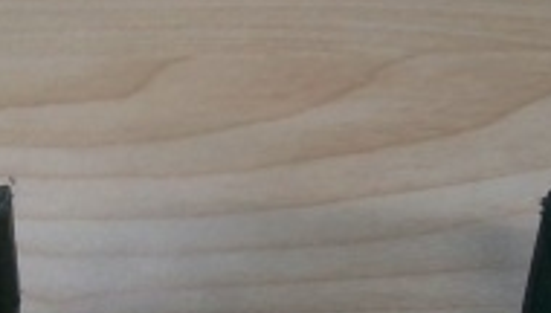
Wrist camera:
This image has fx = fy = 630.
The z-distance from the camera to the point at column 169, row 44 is 16.2 centimetres.
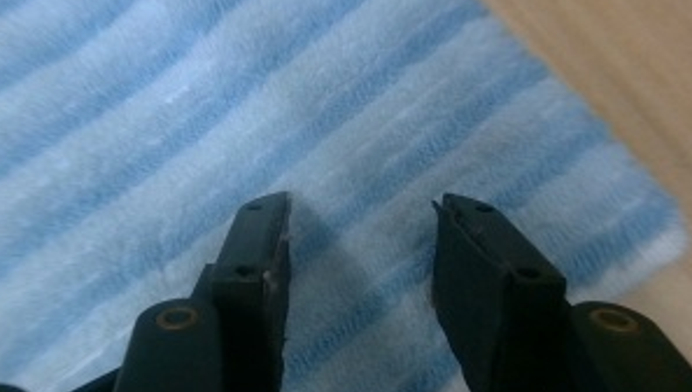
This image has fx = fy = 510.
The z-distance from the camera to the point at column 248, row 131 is 13.4 centimetres.
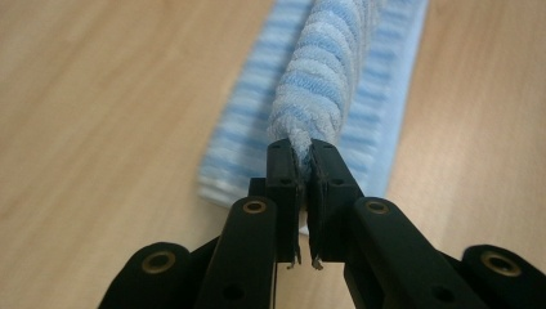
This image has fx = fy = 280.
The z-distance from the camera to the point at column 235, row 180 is 18.7 centimetres.
